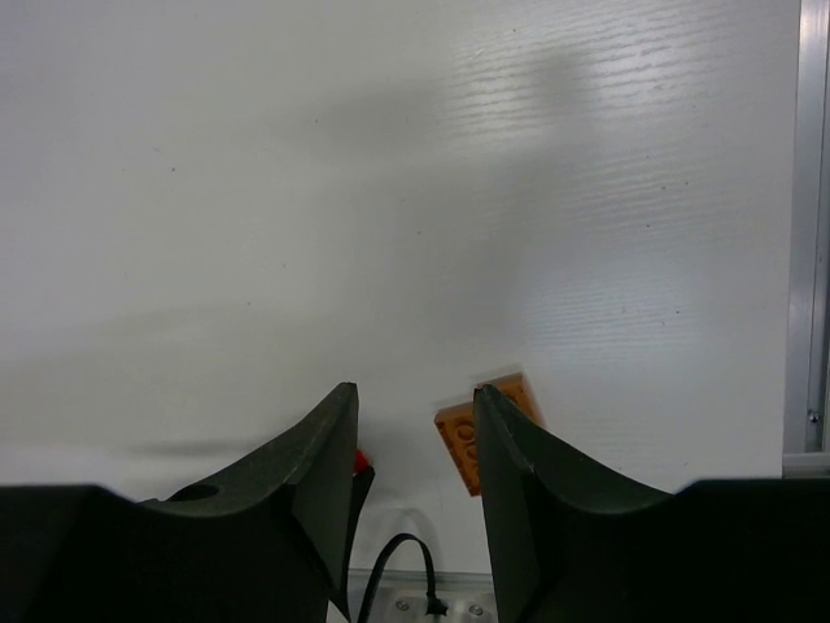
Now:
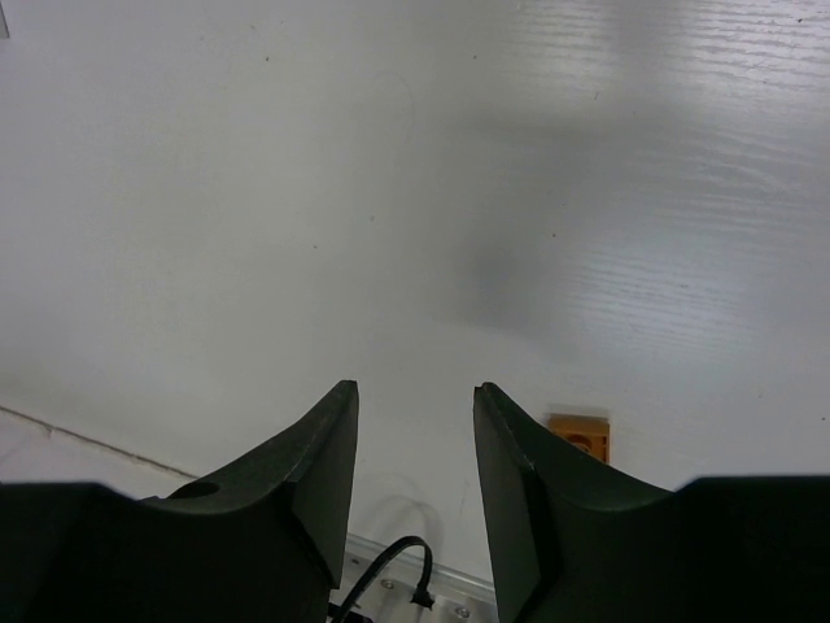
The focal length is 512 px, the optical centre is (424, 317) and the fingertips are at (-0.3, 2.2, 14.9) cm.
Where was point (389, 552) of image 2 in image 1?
[386, 551]
